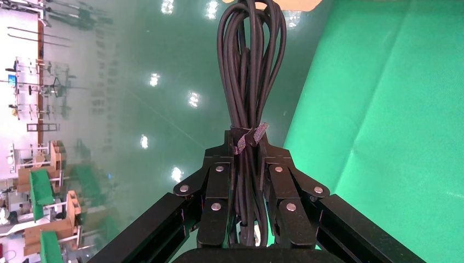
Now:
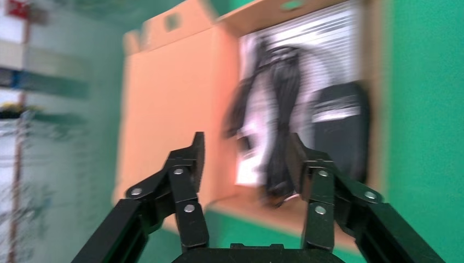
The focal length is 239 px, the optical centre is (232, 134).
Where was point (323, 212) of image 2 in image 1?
on the gripper
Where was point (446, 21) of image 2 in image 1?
out of view
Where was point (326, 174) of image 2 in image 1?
on the gripper
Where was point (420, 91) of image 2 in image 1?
out of view
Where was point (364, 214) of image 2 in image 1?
on the gripper
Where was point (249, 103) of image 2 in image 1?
out of view
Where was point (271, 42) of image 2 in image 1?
out of view
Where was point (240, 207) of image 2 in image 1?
out of view
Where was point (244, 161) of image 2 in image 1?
out of view
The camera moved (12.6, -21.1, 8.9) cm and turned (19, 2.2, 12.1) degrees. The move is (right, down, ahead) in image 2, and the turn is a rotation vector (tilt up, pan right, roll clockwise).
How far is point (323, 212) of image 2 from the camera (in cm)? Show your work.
Match in image 1: it moves with the camera, so can't triangulate
Estimated depth ≈ 9.1 cm
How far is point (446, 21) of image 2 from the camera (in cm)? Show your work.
Match in image 1: out of view, so can't triangulate
Estimated depth ≈ 19.0 cm
